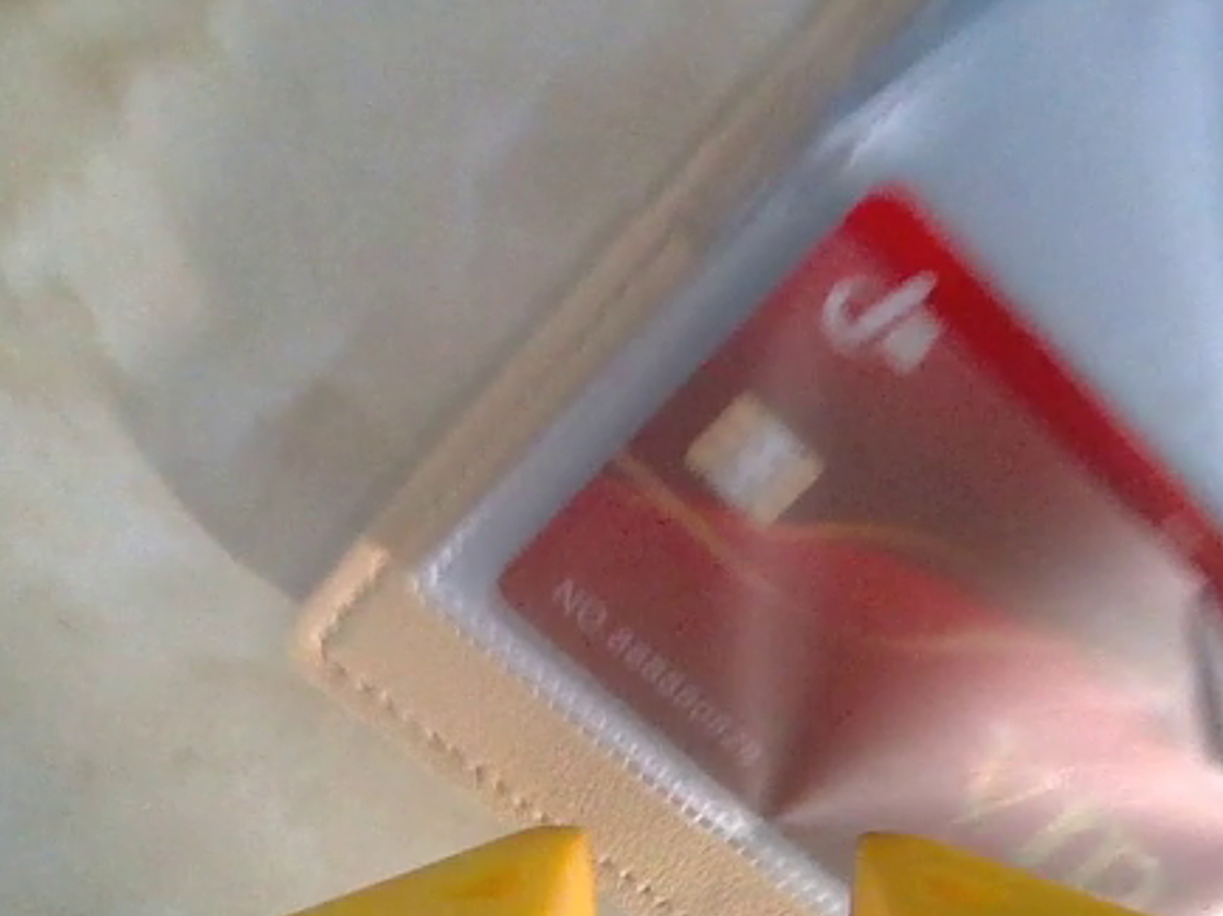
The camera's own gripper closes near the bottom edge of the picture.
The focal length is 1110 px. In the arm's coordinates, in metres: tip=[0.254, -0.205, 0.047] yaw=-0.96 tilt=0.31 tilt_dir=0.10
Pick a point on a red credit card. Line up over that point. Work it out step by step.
Red credit card: pixel (874, 570)
Spot straight below the gripper: (689, 772)
Gap right in the image ≈ 0.018 m
Gap up in the image ≈ 0.022 m
Image right, in the arm's axes = (cos(yaw), sin(yaw)) = (cos(-0.96), sin(-0.96)) = (0.574, -0.819)
Image up, in the arm's axes = (-sin(yaw), cos(yaw)) = (0.819, 0.574)
Move = gap right * image right + gap up * image up = 0.018 * (0.574, -0.819) + 0.022 * (0.819, 0.574) = (0.028, -0.002) m
Goal = tip + move = (0.254, -0.205) + (0.028, -0.002) = (0.282, -0.207) m
Length of the move = sqrt(0.028^2 + (-0.002)^2) = 0.028 m
Lined up before the move (within 0.02 m)? 0.028 >= 0.02, so no
